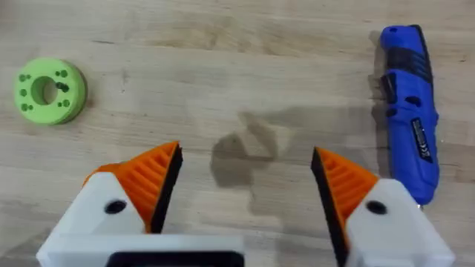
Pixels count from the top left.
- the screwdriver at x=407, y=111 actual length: 202 millimetres
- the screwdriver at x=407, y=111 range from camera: 302 millimetres
